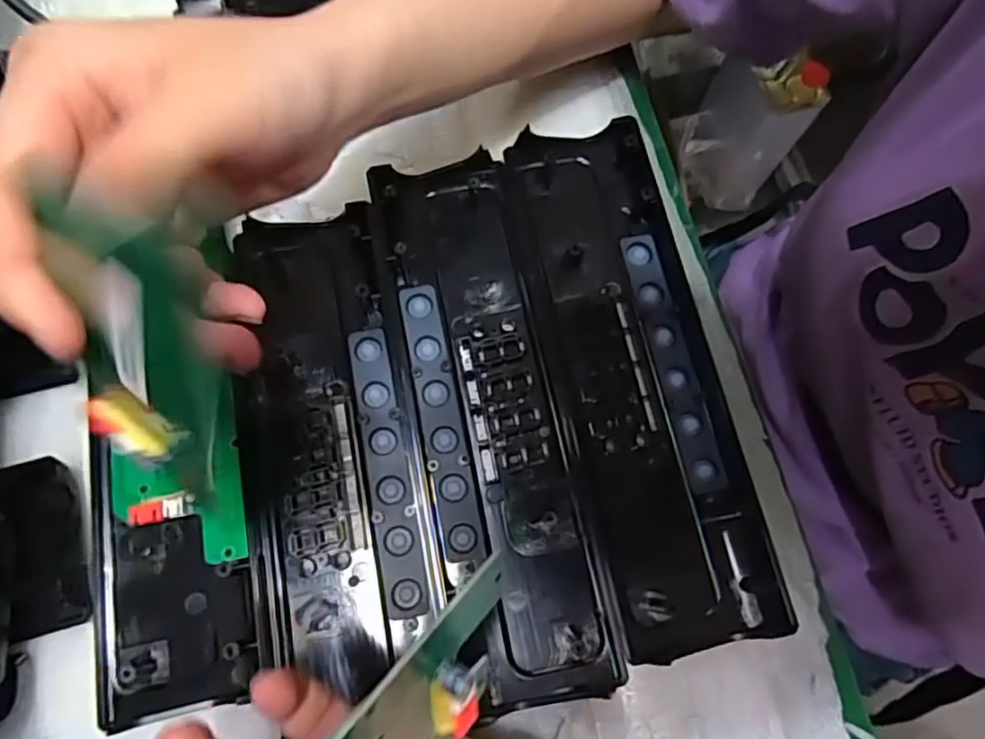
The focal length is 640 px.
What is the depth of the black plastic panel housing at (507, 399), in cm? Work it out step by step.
Opposite edges: (421, 176), (555, 704)
Actual size: about 24.3 cm
Size in pixels = sqrt((555 - 421)^2 + (704 - 176)^2) = 545 px
Distance = focal length * actual size / size in pixels = 640 * 24.3 / 545 = 28.5 cm
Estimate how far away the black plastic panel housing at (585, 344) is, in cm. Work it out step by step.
Opposite edges: (557, 137), (715, 646)
Actual size: about 24.6 cm
Size in pixels = sqrt((715 - 557)^2 + (646 - 137)^2) = 533 px
Distance = focal length * actual size / size in pixels = 640 * 24.6 / 533 = 29.5 cm
